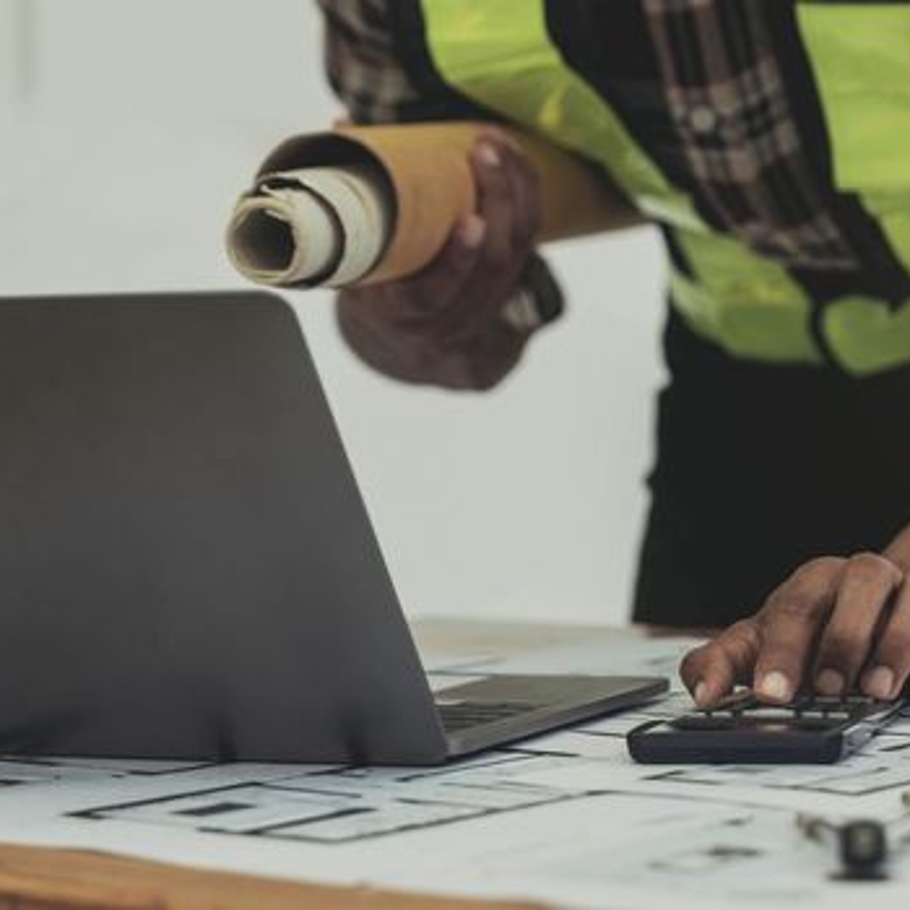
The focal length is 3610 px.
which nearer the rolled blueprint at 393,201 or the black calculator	the black calculator
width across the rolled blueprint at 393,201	0.10 m
